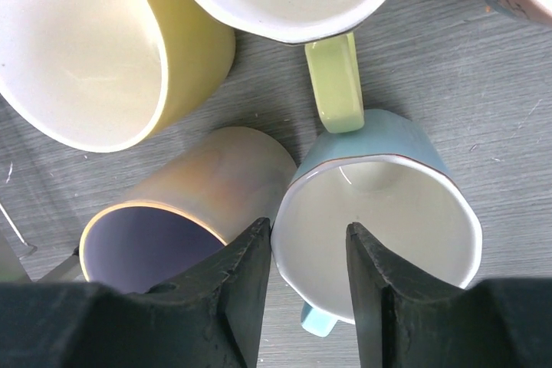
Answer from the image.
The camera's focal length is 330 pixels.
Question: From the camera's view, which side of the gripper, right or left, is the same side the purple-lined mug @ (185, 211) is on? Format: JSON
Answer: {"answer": "left"}

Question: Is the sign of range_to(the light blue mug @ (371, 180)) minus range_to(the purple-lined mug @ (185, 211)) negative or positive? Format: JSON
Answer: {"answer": "positive"}

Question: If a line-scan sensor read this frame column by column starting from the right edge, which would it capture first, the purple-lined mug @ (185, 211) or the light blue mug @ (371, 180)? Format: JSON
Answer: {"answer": "the light blue mug"}

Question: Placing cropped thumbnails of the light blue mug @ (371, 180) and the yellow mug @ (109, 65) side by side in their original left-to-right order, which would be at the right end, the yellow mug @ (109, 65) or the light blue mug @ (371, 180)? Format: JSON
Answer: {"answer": "the light blue mug"}

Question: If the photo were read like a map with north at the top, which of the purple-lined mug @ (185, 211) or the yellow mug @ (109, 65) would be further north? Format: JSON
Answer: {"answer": "the yellow mug"}

